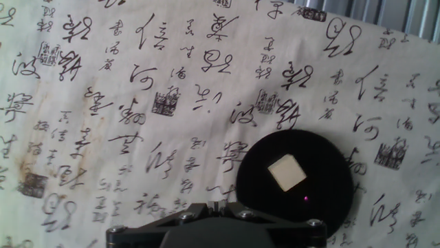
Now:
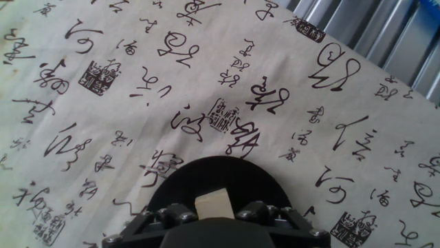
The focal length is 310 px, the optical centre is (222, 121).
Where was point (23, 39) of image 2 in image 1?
[98, 93]
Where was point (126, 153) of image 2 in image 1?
[204, 152]
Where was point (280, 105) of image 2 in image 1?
[308, 79]
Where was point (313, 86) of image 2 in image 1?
[329, 56]
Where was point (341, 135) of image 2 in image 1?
[361, 86]
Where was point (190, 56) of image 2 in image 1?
[228, 65]
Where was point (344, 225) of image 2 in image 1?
[383, 154]
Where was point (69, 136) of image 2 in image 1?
[159, 153]
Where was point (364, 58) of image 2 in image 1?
[361, 22]
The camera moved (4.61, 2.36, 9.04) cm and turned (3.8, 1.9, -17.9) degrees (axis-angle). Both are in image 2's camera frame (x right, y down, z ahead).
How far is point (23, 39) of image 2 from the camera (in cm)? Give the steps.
Match in image 1: (98, 93)
Lens distortion: small
Corrected for the turn = (98, 93) rotated by (-3.8, -1.9, 17.9) degrees = (99, 75)
Shift in x = 99 - 23 = 76 px
Pixels from centre = 99 - 222 = -123 px
Depth = (focal length · move right - pixels from centre · move ahead) / shift = (310 · 4.61 - (-123) · 9.04) / 76 = (1429.1 - (-1111.92)) / 76 = 2541.02 / 76 = 33.4 cm
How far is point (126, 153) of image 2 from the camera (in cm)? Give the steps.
Match in image 1: (204, 152)
Lens distortion: small
Corrected for the turn = (204, 152) rotated by (-3.8, -1.9, 17.9) degrees = (182, 164)
Shift in x = 182 - 126 = 56 px
Pixels from centre = 182 - 222 = -40 px
Depth = (focal length · move right - pixels from centre · move ahead) / shift = (310 · 4.61 - (-40) · 9.04) / 56 = (1429.1 - (-361.6)) / 56 = 1790.7 / 56 = 32.0 cm
